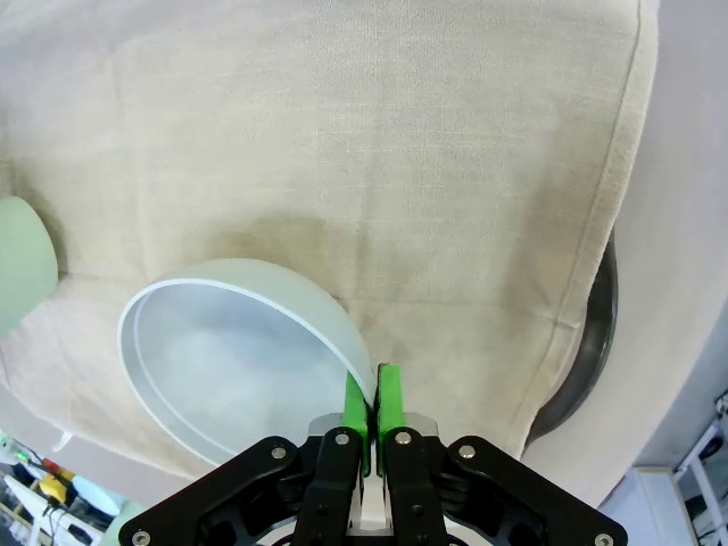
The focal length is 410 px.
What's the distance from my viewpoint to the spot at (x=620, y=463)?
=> 23.0 centimetres.
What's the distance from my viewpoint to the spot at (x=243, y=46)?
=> 14.1 centimetres.
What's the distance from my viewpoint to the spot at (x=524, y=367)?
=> 18.6 centimetres.
